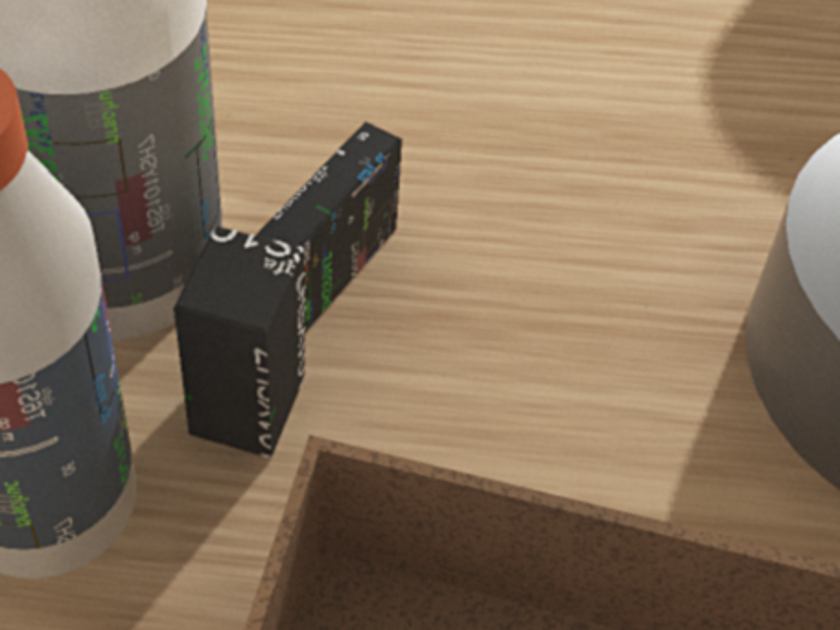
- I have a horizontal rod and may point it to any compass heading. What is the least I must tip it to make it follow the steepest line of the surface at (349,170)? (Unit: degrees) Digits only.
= 0
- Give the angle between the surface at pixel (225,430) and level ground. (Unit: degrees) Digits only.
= 90
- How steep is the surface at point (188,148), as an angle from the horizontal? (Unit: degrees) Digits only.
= 90
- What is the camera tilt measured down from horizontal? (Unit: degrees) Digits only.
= 52
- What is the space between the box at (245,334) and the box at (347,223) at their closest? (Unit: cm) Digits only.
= 0.5
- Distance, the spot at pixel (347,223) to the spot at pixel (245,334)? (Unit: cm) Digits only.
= 6.8
